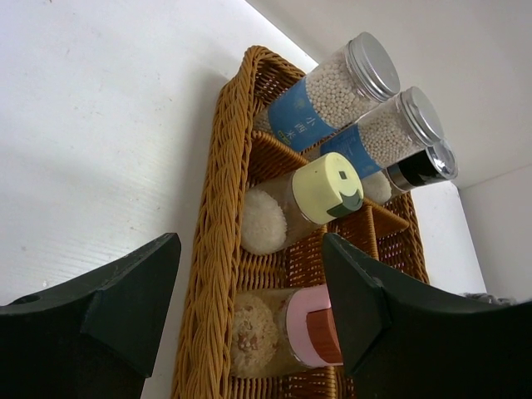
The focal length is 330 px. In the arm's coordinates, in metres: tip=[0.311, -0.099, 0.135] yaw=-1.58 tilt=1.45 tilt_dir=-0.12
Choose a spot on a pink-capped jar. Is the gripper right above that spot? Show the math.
Pink-capped jar: pixel (283, 327)
Spot straight below the gripper: (140, 294)
Gap right in the image ≈ 0.059 m
Gap up in the image ≈ -0.027 m
Image right, in the arm's axes = (cos(yaw), sin(yaw)) = (cos(-1.58), sin(-1.58)) = (-0.009, -1.000)
Image up, in the arm's axes = (-sin(yaw), cos(yaw)) = (1.000, -0.009)
Move = gap right * image right + gap up * image up = 0.059 * (-0.009, -1.000) + (-0.027) * (1.000, -0.009) = (-0.028, -0.059) m
Goal = tip + move = (0.311, -0.099) + (-0.028, -0.059) = (0.283, -0.158) m
Length of the move = sqrt((-0.028)^2 + (-0.059)^2) = 0.065 m
Lined up (within 0.02 m)? 0.065 >= 0.02, so no
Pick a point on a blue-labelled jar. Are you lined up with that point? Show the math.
Blue-labelled jar: pixel (357, 79)
Spot straight below the gripper: (140, 294)
Gap right in the image ≈ 0.083 m
Gap up in the image ≈ 0.151 m
Image right, in the arm's axes = (cos(yaw), sin(yaw)) = (cos(-1.58), sin(-1.58)) = (-0.009, -1.000)
Image up, in the arm's axes = (-sin(yaw), cos(yaw)) = (1.000, -0.009)
Move = gap right * image right + gap up * image up = 0.083 * (-0.009, -1.000) + 0.151 * (1.000, -0.009) = (0.150, -0.084) m
Goal = tip + move = (0.311, -0.099) + (0.150, -0.084) = (0.461, -0.183) m
Length of the move = sqrt(0.150^2 + (-0.084)^2) = 0.172 m
Lined up (within 0.02 m)? 0.172 >= 0.02, so no
